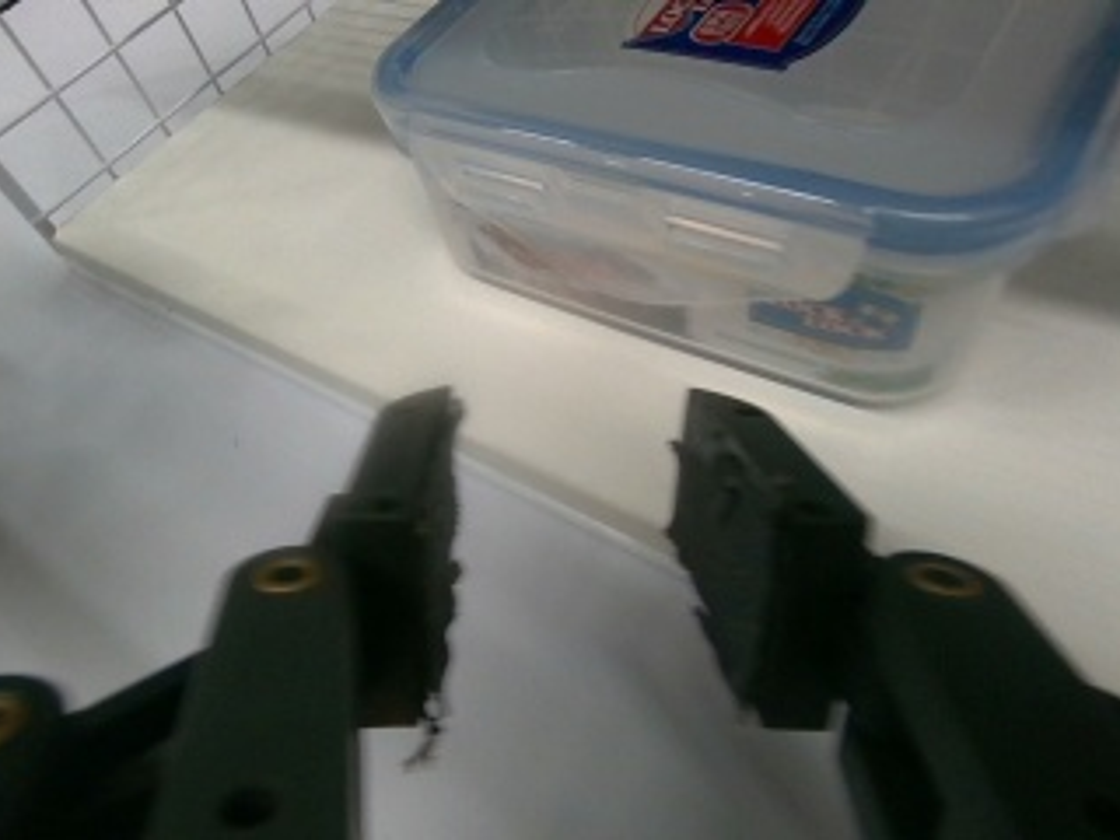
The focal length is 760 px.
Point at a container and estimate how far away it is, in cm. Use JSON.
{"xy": [747, 176], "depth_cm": 11.0}
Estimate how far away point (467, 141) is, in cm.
13.9
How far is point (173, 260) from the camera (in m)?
0.22
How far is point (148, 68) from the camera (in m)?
0.32
